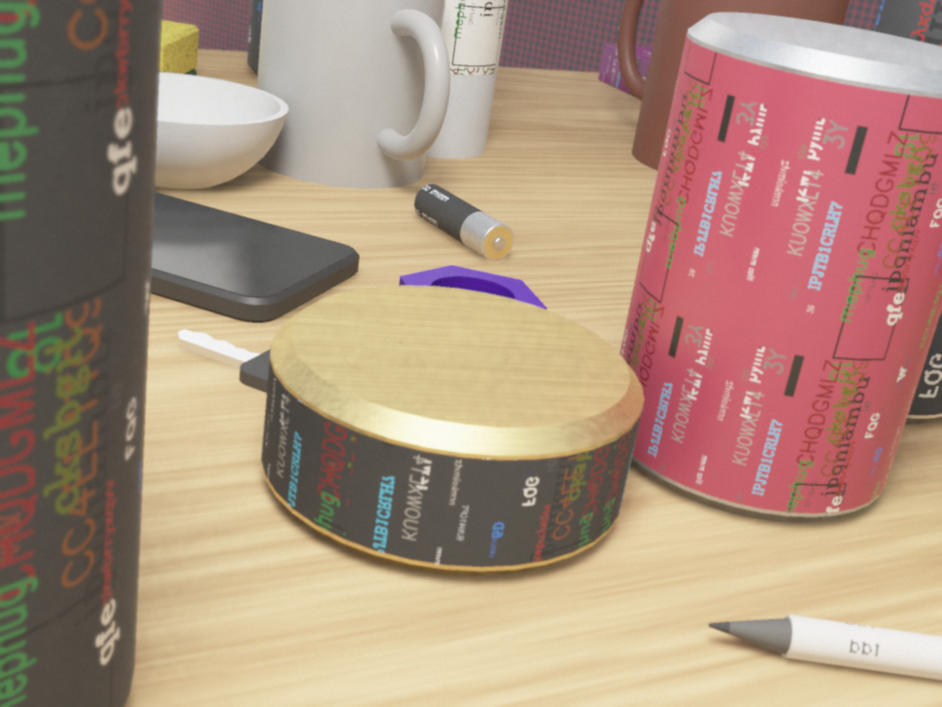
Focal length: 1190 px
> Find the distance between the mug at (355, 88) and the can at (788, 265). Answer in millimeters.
266
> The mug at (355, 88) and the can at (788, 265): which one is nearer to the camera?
can
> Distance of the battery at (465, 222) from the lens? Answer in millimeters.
443
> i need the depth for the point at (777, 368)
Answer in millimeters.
270
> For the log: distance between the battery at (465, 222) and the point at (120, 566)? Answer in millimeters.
284
